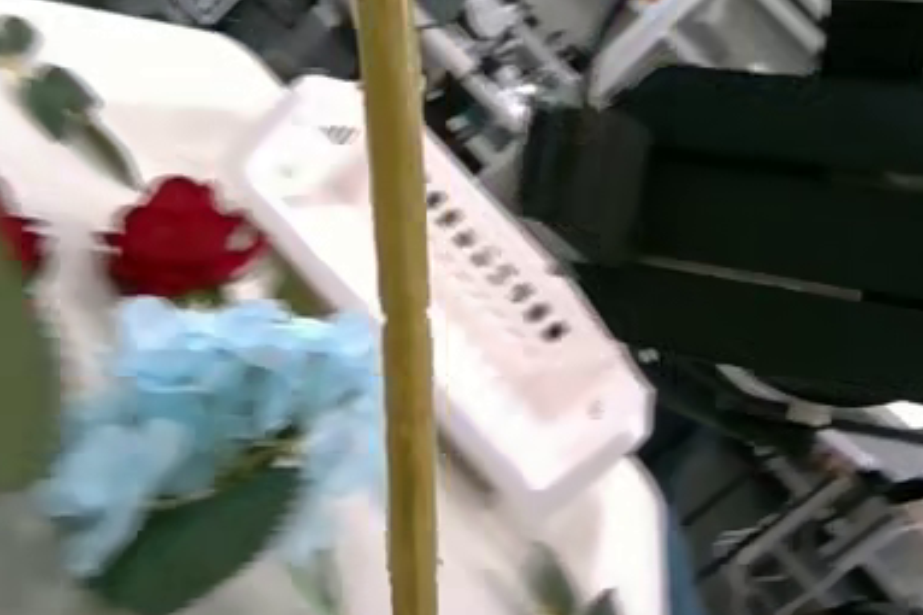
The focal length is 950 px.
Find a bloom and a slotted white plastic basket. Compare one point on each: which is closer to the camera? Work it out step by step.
Bloom: at (177, 235), depth ~ 52.3 cm
Slotted white plastic basket: at (521, 375), depth ~ 92.1 cm
Compare the depths: 52.3 < 92.1
Answer: bloom
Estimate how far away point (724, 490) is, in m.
4.085
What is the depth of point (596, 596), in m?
0.720
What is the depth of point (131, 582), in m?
0.315
